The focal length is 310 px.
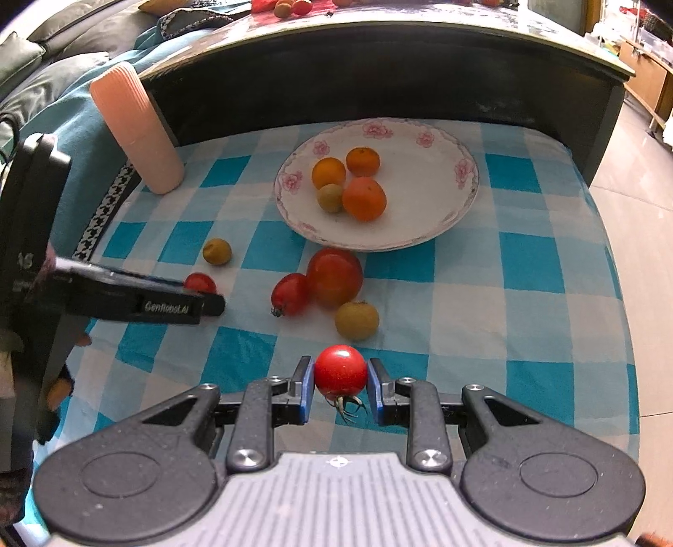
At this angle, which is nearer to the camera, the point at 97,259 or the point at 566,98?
the point at 566,98

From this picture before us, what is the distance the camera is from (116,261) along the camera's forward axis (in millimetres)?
313

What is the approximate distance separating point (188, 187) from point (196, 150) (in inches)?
3.68

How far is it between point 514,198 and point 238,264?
27.1 cm

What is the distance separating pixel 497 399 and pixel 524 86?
0.350 meters

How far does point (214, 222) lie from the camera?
31.3 centimetres

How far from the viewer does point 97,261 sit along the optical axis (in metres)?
0.317

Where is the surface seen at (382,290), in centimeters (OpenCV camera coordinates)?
(3.4, -0.2, 23.9)

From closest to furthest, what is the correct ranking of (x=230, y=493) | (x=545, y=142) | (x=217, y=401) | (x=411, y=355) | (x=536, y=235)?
(x=230, y=493)
(x=217, y=401)
(x=411, y=355)
(x=536, y=235)
(x=545, y=142)

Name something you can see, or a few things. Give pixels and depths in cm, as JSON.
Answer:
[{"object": "plate", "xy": [421, 240], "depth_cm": 21.2}, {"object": "round cherry tomato", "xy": [340, 369], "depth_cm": 13.1}]

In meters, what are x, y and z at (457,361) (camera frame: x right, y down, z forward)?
(0.082, 0.047, 0.200)

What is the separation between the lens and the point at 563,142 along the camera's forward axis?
288 millimetres

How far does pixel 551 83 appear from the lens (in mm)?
227

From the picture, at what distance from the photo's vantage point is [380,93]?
308mm

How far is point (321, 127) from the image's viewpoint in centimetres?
35.8

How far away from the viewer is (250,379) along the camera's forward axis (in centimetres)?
22.1

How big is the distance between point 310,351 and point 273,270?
0.275ft

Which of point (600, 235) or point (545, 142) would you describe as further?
point (545, 142)
